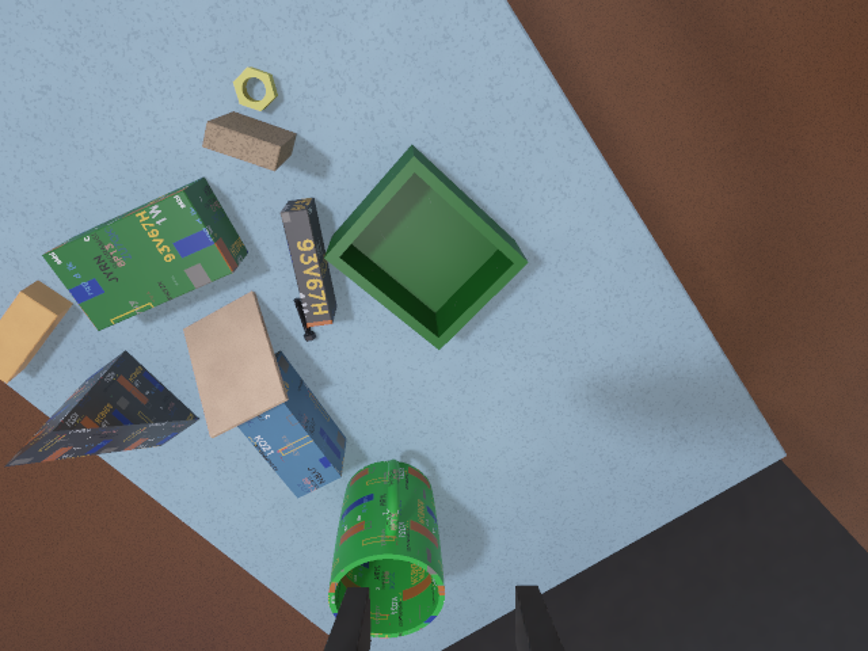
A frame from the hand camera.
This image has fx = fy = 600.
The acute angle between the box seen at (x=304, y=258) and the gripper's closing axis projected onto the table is 84°.
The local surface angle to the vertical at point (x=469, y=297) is 1°.
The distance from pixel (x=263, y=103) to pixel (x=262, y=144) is 6.0 cm.
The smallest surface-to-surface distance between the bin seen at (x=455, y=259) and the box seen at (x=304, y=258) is 0.7 cm.
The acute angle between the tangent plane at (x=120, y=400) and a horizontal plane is 90°.
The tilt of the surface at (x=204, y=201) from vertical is 0°.
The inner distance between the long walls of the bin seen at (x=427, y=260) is 8.2 cm.
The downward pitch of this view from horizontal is 65°.
